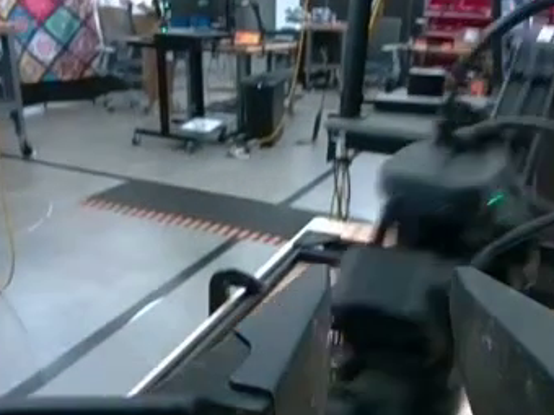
- From the camera's point of view, is the point at (197, 231) or the point at (7, 290) farther away? Answer in a sentence.
- The point at (197, 231) is deeper.
- Pick the nearer of the point at (359, 20) and the point at (82, 196). Tell me briefly.
- The point at (359, 20).
- Give the depth of the point at (196, 283) relative to the camera. (Unit: m) Tell me briefly.
- About 2.46m.
- depth from camera for the point at (201, 264)
(Unit: m) Tell me briefly.
- About 2.65m from the camera.
- Quick one: depth of the point at (116, 310)? (Unit: m) Answer in a sentence.
- The point at (116, 310) sits about 2.27m away.
- Tell me how far it is between the point at (201, 264) and the point at (359, 20). (Unit: m) Tell me briefly.
- Straight line: 1.78m.
